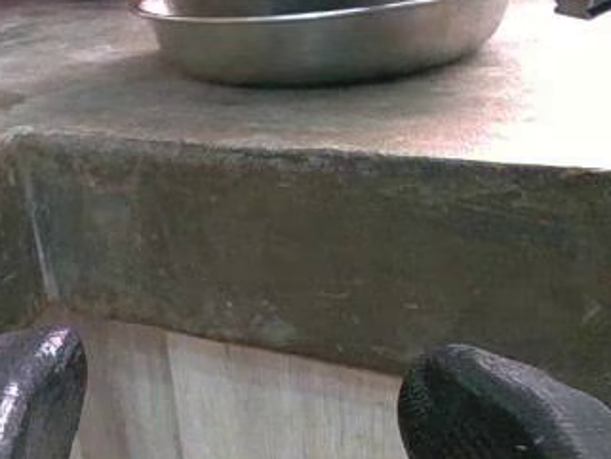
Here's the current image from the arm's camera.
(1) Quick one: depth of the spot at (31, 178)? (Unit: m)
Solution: Approximately 0.283 metres.
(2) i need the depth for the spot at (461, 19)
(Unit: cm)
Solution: Approximately 30.0 centimetres.
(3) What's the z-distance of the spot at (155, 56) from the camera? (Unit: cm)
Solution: Approximately 38.6 centimetres.
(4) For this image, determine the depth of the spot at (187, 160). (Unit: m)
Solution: Approximately 0.258 metres.
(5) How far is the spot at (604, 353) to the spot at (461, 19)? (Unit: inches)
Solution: Approximately 5.2 inches.
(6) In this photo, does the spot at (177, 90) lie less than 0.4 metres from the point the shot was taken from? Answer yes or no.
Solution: Yes.
